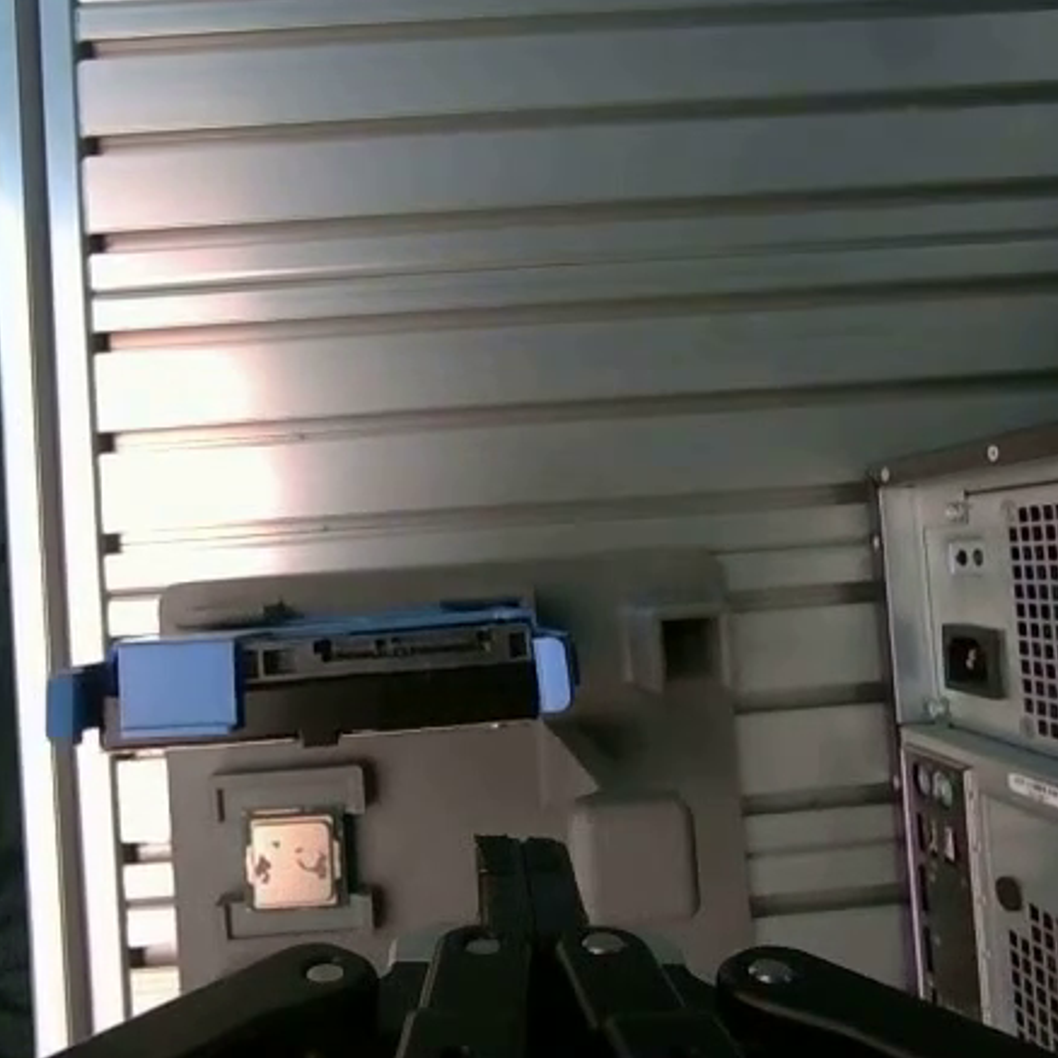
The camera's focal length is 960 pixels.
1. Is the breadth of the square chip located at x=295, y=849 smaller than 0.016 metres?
Nope.
